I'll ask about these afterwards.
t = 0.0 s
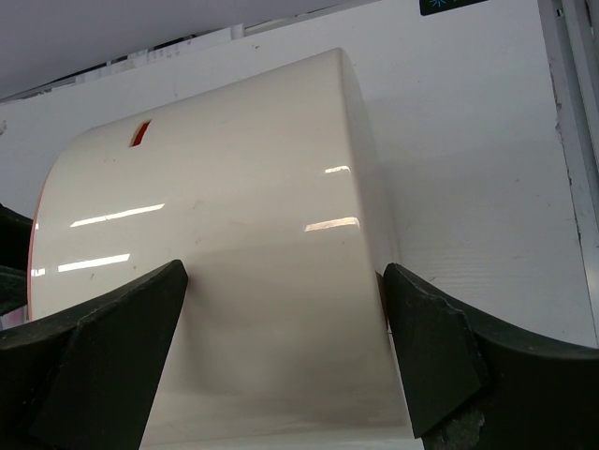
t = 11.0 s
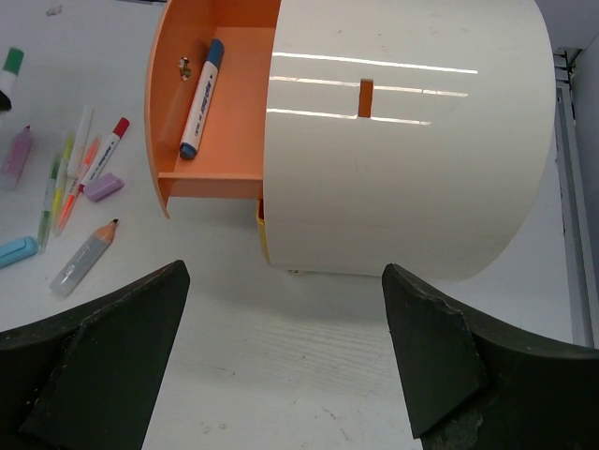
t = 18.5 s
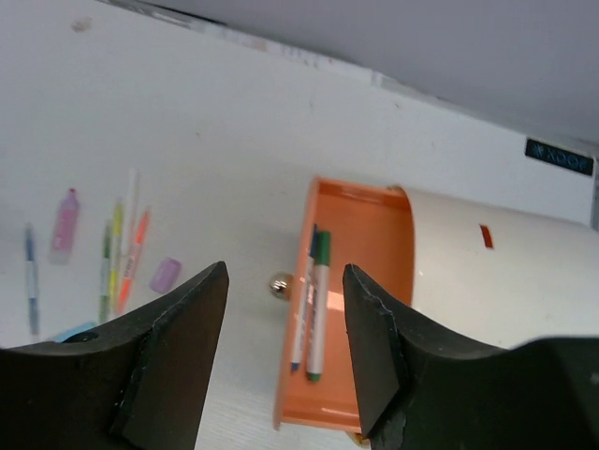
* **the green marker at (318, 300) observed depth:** 30.3 cm.
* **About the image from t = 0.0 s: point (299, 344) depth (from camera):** 14.2 cm.
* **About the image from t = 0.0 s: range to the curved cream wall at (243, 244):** 14.4 cm.
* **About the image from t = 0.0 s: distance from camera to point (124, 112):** 54.9 cm.
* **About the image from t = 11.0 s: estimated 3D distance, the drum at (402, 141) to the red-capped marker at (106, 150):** 43.4 cm.
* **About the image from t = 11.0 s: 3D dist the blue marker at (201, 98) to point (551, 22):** 57.0 cm.
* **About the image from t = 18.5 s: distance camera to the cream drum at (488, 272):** 25.2 cm.
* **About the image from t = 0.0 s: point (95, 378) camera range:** 8.5 cm.
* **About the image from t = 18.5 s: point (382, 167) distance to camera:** 53.8 cm.
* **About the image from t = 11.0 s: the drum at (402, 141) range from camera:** 20.8 cm.
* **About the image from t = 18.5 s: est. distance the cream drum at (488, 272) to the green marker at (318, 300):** 12.9 cm.
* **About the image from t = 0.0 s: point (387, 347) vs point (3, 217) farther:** Point (3, 217).
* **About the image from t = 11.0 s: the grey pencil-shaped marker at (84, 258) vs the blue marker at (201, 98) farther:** The grey pencil-shaped marker.
